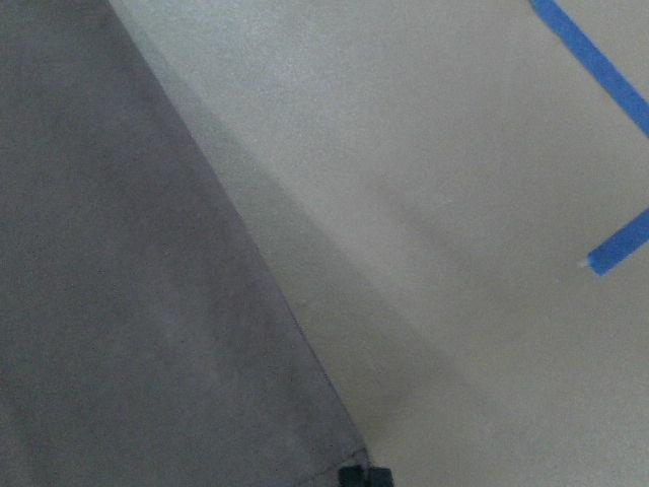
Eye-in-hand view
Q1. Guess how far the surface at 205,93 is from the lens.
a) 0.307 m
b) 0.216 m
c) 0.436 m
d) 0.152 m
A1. b)

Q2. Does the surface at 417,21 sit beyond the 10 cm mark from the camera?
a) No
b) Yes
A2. b)

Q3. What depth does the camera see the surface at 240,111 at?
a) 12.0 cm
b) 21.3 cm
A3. b)

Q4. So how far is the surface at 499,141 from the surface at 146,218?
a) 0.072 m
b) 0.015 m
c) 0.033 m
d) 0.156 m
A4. d)

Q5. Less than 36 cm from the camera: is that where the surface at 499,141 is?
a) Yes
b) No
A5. a)

